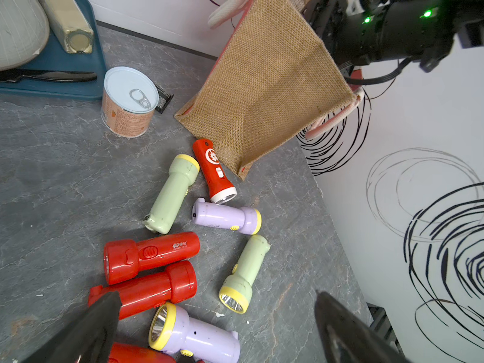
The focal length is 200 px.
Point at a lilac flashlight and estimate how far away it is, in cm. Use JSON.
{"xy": [242, 220], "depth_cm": 34.8}
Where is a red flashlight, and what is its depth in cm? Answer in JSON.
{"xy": [129, 257], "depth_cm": 23.2}
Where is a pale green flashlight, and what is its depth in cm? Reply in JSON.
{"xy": [236, 289], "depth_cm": 29.3}
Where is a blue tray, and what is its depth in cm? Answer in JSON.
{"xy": [53, 59], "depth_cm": 30.6}
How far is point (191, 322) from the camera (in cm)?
25.1
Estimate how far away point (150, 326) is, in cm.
25.3
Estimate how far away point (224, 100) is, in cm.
35.2
